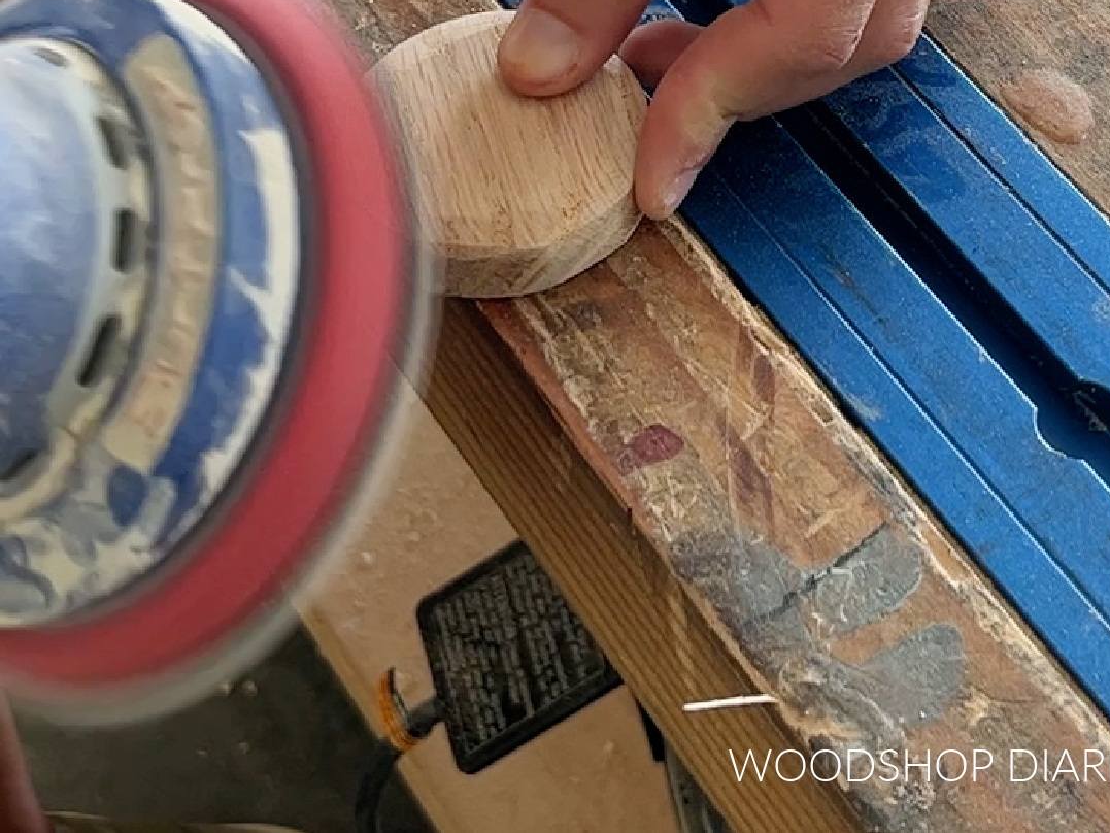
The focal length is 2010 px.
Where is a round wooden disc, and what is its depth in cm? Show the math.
Position in the image: (513, 160)
Edge pixels: (414, 37), (595, 263)
Apparent size = √((595 − 414)² + (263 − 37)²) = 290 px
Physical size ≈ 5.3 cm
Distance from the camera = focal length × physical size / apparent size = 2010 × 5.3 / 290 = 36.7 cm
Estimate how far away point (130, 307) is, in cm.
26.9
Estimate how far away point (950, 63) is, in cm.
40.7
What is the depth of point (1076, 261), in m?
0.385
